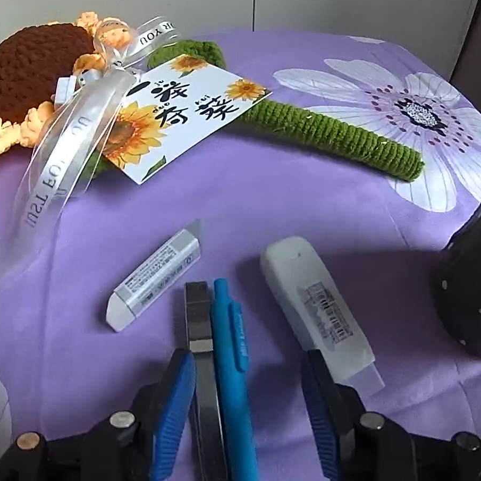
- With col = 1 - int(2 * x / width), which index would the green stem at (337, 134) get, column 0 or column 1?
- column 0
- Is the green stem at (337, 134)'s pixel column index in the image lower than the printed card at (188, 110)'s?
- no
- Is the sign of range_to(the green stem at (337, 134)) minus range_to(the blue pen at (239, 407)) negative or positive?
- positive
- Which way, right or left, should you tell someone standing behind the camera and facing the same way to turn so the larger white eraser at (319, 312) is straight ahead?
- right
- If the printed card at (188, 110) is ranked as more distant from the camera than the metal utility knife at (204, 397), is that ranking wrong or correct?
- correct
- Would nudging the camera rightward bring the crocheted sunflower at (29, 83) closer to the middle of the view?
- no
